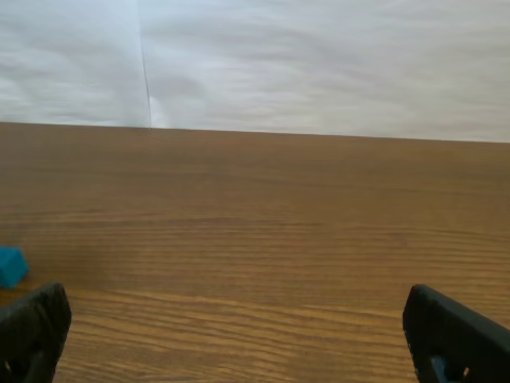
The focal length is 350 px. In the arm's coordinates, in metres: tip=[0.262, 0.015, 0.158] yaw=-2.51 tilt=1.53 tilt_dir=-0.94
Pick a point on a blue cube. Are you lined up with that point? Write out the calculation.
Blue cube: at (1, 266)
Spot straight below the gripper: below the picture
Gap right in the picture ≈ -0.217 m
Gap up in the picture ≈ 0.165 m
Picture right, in the arm's axes = (cos(yaw), sin(yaw)) = (cos(-2.51), sin(-2.51)) = (-0.807, -0.590)
Picture up, in the arm's axes = (-sin(yaw), cos(yaw)) = (0.590, -0.807)
Move = gap right × picture right + gap up × picture up = -0.217 × (-0.807, -0.590) + 0.165 × (0.590, -0.807) = (0.272, -0.005) m
Goal = tip + move = (0.262, 0.015) + (0.272, -0.005) = (0.534, 0.010) m
Length of the move = √(0.272² + (-0.005)²) = 0.272 m
Lined up (within 0.02 m)? 0.272 ≥ 0.02, so no
